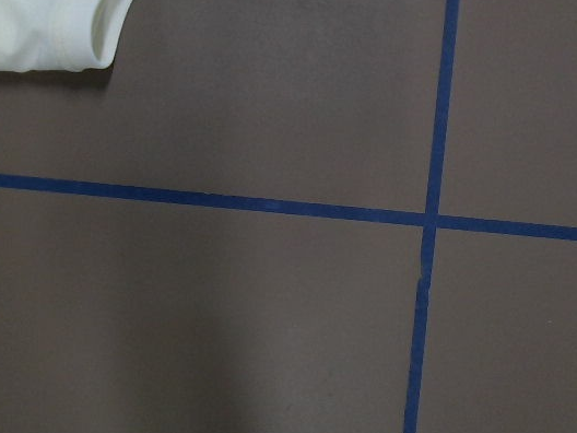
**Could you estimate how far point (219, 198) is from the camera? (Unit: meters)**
0.378 m.

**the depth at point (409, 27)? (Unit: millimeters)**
385 mm or so.

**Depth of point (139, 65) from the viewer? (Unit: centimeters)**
Its depth is about 38.0 cm.

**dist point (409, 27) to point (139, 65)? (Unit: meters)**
About 0.204 m apart.

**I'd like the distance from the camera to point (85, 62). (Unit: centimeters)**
Roughly 35.7 cm.

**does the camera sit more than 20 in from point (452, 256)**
nope

